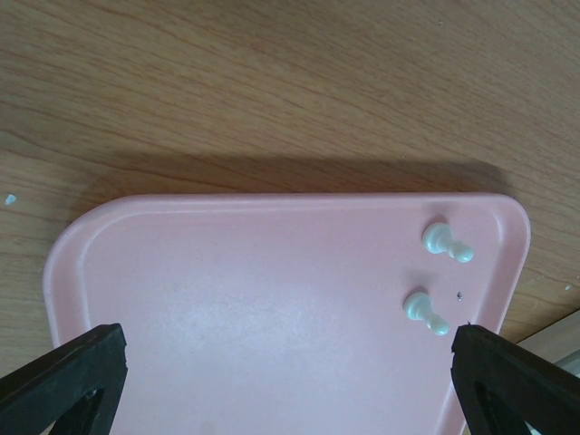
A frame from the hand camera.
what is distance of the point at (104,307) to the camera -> 14.0 centimeters
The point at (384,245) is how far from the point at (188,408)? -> 12.4 centimeters
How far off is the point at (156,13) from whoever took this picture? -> 11.2 centimeters
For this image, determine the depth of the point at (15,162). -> 11.6 centimeters
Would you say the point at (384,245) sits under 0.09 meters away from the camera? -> no
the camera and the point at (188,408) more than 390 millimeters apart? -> no
